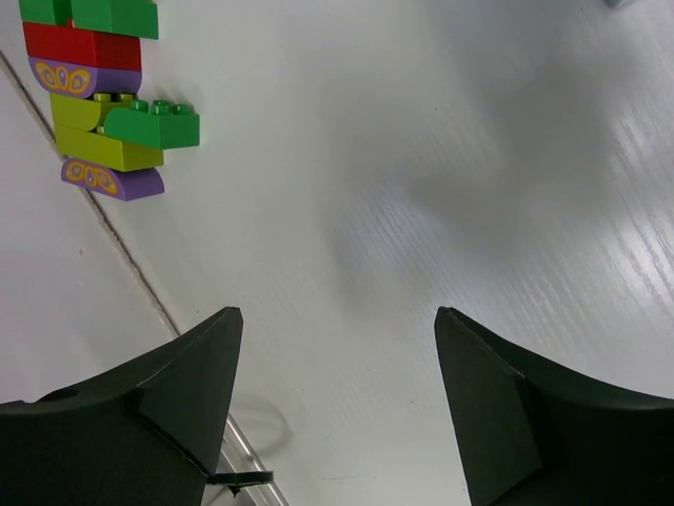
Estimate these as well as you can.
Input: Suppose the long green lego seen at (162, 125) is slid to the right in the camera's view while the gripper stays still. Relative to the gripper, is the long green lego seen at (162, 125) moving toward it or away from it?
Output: toward it
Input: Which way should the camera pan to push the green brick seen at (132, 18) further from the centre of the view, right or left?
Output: right
